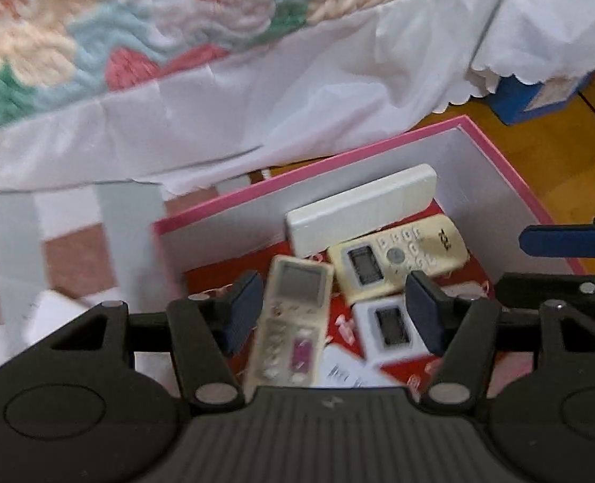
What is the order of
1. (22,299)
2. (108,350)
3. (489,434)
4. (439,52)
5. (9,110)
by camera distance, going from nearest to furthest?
1. (489,434)
2. (108,350)
3. (9,110)
4. (22,299)
5. (439,52)

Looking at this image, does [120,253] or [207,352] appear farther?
[120,253]

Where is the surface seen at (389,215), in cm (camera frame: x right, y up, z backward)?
(8.2, 2.3, -35.0)

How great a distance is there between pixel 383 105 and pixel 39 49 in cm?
34.2

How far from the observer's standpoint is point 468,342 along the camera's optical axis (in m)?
0.079

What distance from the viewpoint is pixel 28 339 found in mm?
268

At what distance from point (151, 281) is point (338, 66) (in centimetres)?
27.0

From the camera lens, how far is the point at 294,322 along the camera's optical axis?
299 millimetres

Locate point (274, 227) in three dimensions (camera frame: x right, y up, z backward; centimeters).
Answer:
(-1.9, 1.1, -33.0)

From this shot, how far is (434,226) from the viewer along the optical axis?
0.352m

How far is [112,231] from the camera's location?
350mm

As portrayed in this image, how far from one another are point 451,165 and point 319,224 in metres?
0.153

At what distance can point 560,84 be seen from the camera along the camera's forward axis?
438 mm

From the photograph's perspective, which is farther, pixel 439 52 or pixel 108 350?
pixel 439 52

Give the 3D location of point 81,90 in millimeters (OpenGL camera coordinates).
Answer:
(-180, 116, -273)

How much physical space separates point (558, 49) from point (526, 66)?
0.048 m

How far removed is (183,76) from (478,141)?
0.266 metres

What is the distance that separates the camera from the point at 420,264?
33.5 cm

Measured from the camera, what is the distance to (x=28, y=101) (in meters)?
0.261

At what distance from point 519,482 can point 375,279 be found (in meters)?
0.291

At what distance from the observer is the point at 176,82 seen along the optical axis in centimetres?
29.6

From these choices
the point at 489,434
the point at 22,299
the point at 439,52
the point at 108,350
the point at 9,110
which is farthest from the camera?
the point at 439,52
